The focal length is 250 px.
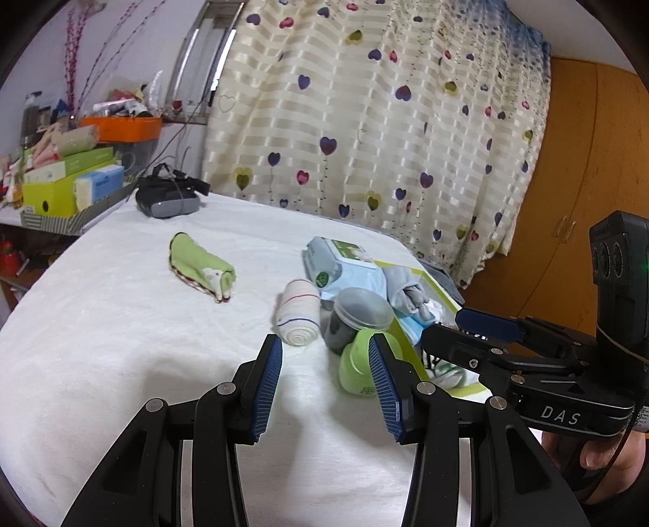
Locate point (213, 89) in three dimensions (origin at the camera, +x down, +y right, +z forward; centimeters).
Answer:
(-65.0, -38.7, 63.2)

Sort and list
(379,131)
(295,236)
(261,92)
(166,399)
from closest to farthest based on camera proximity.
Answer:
(166,399)
(295,236)
(261,92)
(379,131)

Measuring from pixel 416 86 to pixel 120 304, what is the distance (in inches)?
38.13

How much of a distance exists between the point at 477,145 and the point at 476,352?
1.04 metres

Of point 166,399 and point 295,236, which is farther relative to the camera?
point 295,236

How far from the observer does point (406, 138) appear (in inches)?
29.40

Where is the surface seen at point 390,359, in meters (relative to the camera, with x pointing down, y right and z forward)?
(0.035, 0.027, 0.096)

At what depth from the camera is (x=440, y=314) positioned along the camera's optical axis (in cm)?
35.7

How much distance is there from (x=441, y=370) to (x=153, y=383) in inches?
11.93

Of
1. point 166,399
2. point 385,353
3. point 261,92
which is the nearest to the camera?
point 385,353

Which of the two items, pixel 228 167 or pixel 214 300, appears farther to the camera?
pixel 228 167

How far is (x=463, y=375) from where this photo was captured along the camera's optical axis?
0.815ft

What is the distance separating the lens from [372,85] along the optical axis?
1.989 feet

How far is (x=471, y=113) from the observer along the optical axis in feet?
2.35

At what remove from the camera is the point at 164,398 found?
16.5 centimetres

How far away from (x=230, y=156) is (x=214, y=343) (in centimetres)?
61.3

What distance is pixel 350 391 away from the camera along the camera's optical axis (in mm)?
227

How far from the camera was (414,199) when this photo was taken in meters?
0.94

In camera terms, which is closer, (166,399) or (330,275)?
(166,399)

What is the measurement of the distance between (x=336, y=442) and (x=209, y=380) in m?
0.13

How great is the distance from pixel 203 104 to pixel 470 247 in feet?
4.11

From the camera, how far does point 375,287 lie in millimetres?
338

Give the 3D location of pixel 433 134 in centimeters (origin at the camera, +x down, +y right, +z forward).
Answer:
(-54.9, 42.5, 79.8)
